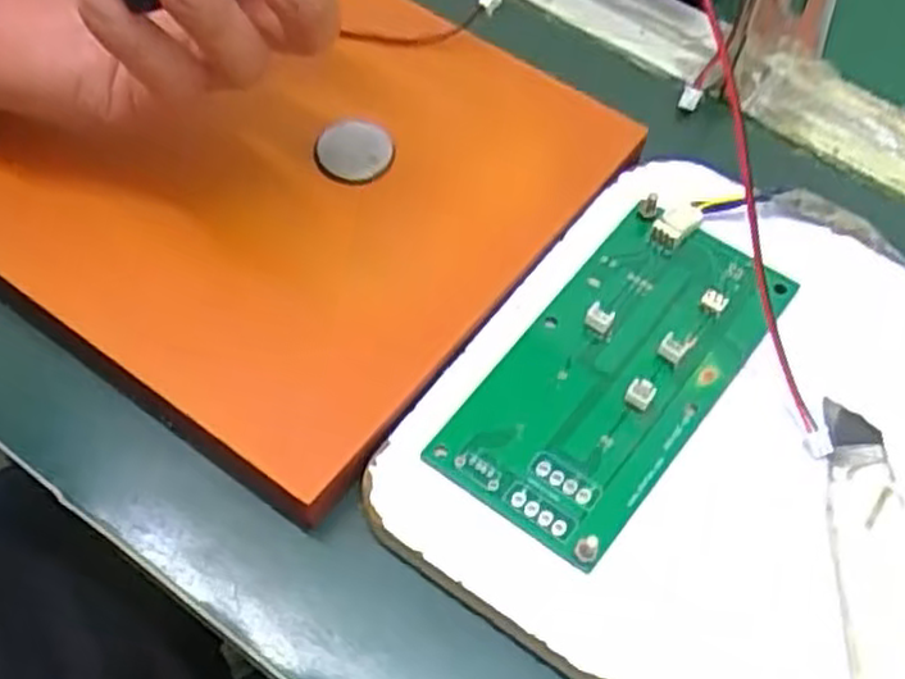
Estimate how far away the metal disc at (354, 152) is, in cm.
33.8
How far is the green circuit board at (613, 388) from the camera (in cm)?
30.4
